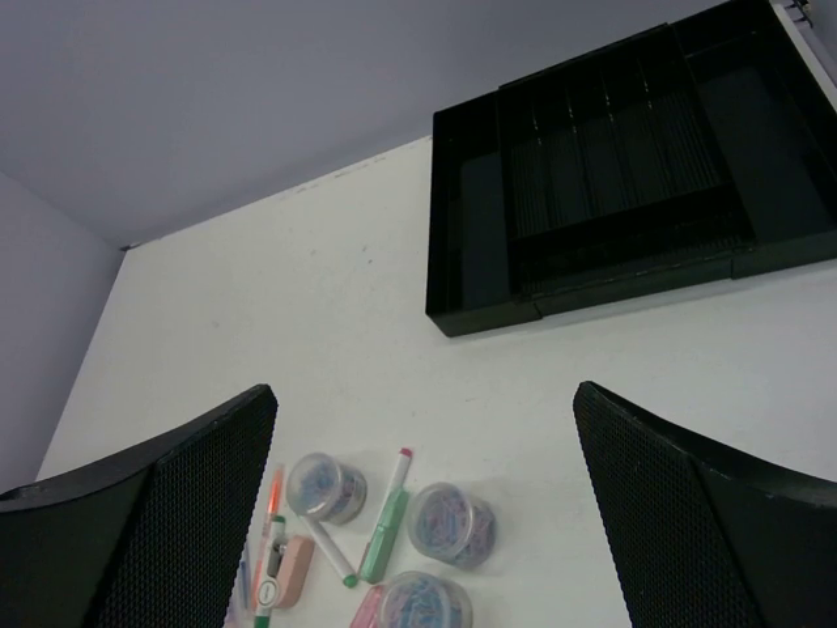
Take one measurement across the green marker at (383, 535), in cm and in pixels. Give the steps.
Real span: about 8.1 cm
Endpoints: (369, 581), (398, 489)
Span in the image = sqrt((398 - 369)^2 + (581 - 489)^2) = 96 px
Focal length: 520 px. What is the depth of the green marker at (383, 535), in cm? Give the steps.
Distance from the camera = focal length * real span / span in the image = 520 * 8.1 / 96 = 43.9 cm
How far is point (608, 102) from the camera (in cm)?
60.4
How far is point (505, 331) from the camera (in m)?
0.526
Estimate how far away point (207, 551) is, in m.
0.104
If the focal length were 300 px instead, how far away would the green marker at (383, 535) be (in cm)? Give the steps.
Distance from the camera = focal length * real span / span in the image = 300 * 8.1 / 96 = 25.3 cm
